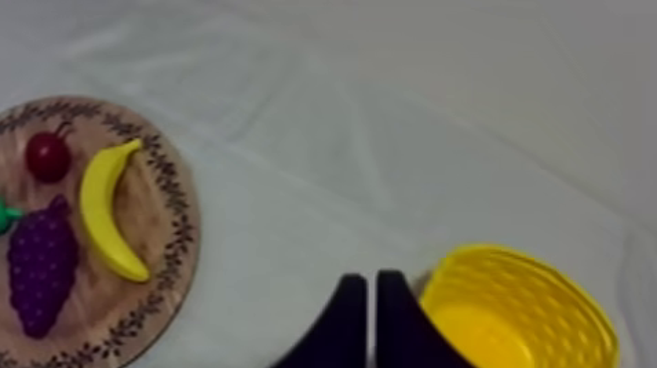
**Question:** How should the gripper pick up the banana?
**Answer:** Close the fingers gently across the middle of its curved body, then lift it straight up.

**Question:** How far off is the basket at (510, 258) from the board at (109, 319)?
**Answer:** approx. 34.3 cm

**Question:** The spot at pixel (614, 126) — depth?
**Answer:** approx. 52.2 cm

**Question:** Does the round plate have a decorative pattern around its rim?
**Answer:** Yes, a dark leafy pattern runs around its rim.

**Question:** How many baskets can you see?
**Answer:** Just one.

**Question:** From this vantage point, how far off is the board at (109, 319)?
**Answer:** approx. 42.7 cm

**Question:** Which is the closer of the two, the basket at (510, 258) or the spot at pixel (65, 28)?
**Answer:** the basket at (510, 258)

